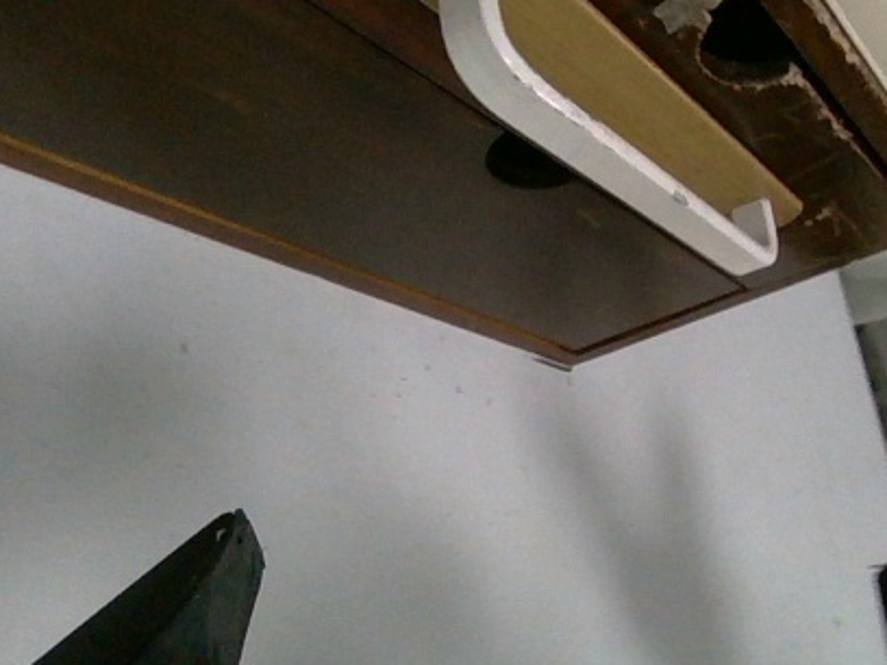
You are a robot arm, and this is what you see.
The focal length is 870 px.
Is the handle inside 200 mm of the manipulator's finger tips? Answer in JSON.
Answer:
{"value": true}
